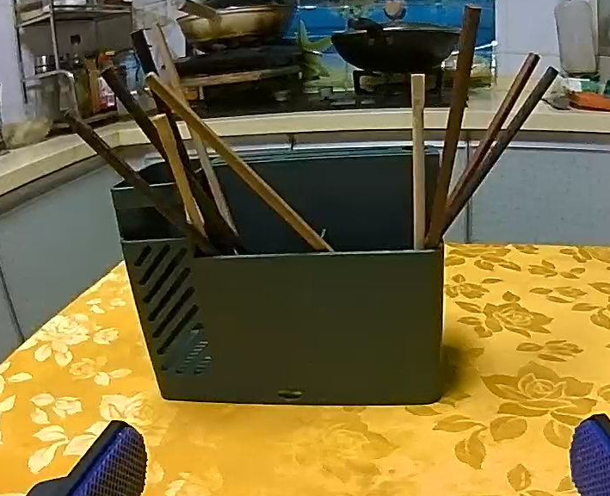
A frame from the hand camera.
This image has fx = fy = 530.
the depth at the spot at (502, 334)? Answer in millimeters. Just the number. 415
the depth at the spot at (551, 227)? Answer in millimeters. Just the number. 1018
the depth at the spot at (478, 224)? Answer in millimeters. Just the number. 1060
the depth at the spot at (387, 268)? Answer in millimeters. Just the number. 312
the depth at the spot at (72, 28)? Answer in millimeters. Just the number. 1395
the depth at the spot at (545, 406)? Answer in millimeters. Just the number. 322
